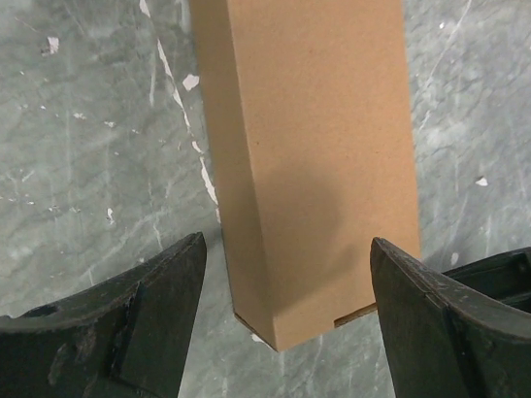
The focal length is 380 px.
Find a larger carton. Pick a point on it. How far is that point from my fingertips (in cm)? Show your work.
Where the fingertips would meet: at (294, 246), depth: about 14.9 cm
Larger carton: at (299, 41), depth: about 15.6 cm
Ahead = object depth - fingertip depth = 15.6 - 14.9 = 0.7 cm
Right of the fingertips: about 0.2 cm
Down from the fingertips: about -8.4 cm
Total distance = sqrt(ahead^2 + right^2 + down^2) = sqrt(0.7^2 + 0.2^2 + (-8.4)^2) = 8.4 cm
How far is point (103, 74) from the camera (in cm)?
16.5
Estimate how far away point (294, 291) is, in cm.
16.3
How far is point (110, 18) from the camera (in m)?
0.165
